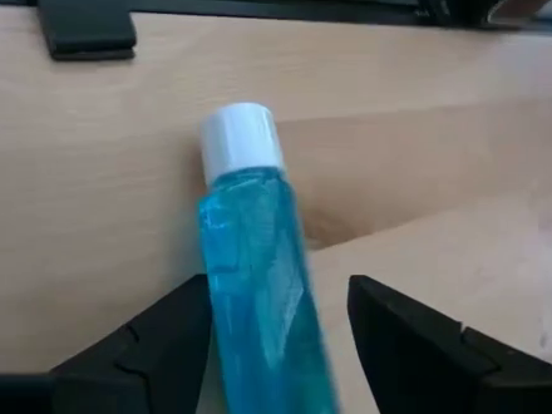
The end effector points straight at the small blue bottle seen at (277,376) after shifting 0.002m left and 0.007m down.
